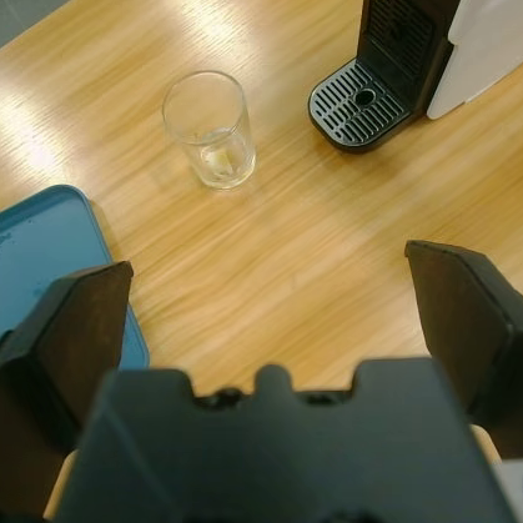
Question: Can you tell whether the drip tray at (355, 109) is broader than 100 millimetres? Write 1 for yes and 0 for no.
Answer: 0

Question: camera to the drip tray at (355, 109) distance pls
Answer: 359 millimetres

